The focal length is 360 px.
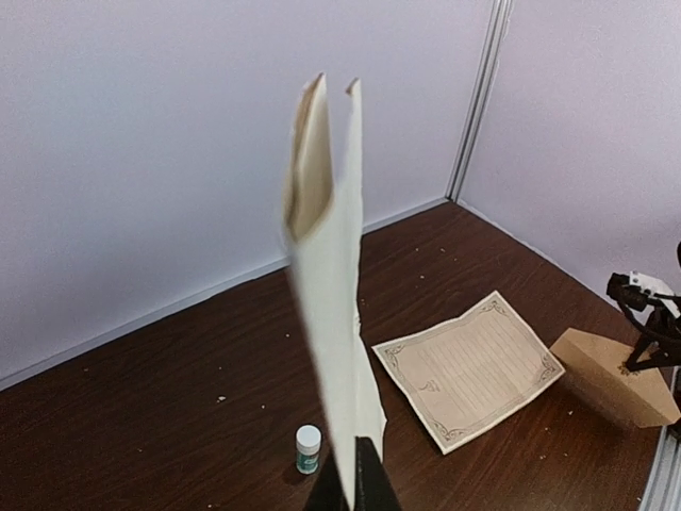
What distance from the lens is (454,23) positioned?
62.0 centimetres

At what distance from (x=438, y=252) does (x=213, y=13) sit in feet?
1.952

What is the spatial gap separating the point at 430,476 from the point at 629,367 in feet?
0.955

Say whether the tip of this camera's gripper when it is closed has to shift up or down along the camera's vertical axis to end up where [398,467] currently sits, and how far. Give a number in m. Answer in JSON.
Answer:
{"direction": "down", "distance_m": 0.185}

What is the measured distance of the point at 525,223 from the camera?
84.2 cm

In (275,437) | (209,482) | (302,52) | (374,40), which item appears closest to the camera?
(209,482)

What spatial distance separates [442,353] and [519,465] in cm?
20.4

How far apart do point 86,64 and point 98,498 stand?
19.14 inches

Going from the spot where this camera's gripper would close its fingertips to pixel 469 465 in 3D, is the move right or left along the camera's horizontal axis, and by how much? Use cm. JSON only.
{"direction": "right", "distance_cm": 14.7}

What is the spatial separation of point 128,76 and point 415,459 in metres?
0.568

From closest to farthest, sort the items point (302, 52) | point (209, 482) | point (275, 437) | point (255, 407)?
1. point (209, 482)
2. point (275, 437)
3. point (255, 407)
4. point (302, 52)

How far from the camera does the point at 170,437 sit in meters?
0.363

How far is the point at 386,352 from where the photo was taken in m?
0.510

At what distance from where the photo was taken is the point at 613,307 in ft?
2.169

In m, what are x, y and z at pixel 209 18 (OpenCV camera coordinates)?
(-0.173, -0.303, 0.343)

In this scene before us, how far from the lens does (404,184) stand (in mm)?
806

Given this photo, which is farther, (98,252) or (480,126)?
(480,126)

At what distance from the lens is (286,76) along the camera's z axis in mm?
465

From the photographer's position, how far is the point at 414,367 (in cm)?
49.5

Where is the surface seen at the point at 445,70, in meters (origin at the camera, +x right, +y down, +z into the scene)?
(0.207, -0.425, 0.683)

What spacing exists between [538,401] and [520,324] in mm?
158

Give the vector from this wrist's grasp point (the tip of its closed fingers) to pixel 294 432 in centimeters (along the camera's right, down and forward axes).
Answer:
(-6.9, 14.7, 30.5)

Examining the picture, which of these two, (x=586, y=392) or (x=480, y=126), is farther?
(x=480, y=126)

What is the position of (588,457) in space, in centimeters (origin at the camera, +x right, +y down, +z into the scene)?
(34.3, 27.4, 38.7)

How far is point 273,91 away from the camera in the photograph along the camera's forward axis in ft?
1.531

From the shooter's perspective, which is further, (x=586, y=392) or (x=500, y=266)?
(x=500, y=266)

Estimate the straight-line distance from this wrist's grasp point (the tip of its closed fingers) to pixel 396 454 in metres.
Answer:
0.349
